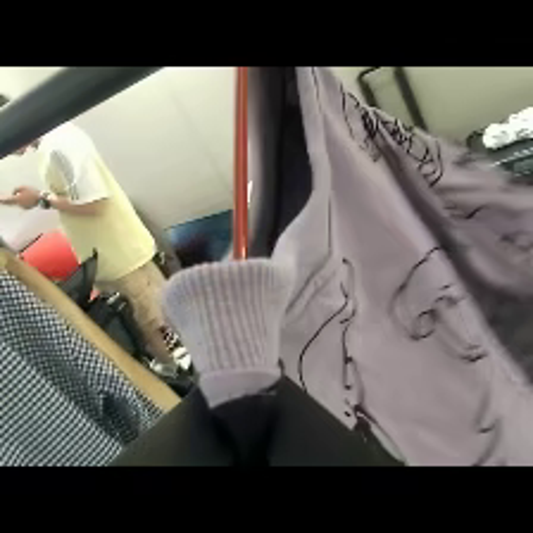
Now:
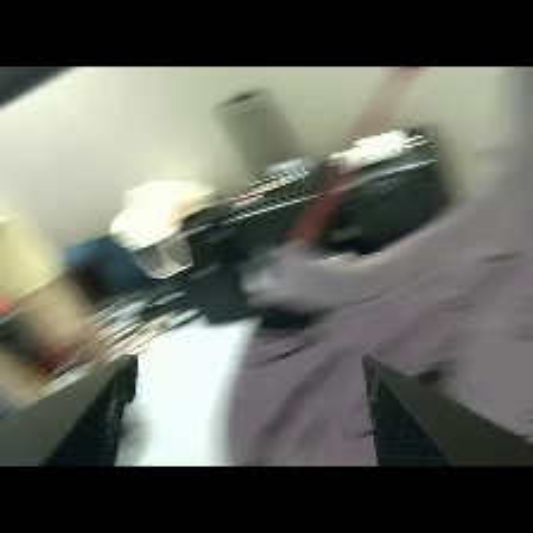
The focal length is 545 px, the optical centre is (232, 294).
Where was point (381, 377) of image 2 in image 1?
on the gripper
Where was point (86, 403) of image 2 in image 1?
on the gripper
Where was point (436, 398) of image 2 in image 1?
on the gripper
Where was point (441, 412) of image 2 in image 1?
on the gripper
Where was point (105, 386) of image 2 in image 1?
on the gripper
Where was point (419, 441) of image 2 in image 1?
on the gripper
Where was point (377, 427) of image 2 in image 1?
on the gripper
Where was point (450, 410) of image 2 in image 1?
on the gripper
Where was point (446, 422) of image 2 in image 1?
on the gripper
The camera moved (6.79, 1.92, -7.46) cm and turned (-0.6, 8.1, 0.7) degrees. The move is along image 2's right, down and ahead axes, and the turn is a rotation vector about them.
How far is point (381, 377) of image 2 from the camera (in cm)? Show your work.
Match in image 1: it moves with the camera, so can't triangulate
Estimated depth ~ 14.6 cm
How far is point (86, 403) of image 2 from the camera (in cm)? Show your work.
Match in image 1: it moves with the camera, so can't triangulate
Estimated depth ~ 13.0 cm
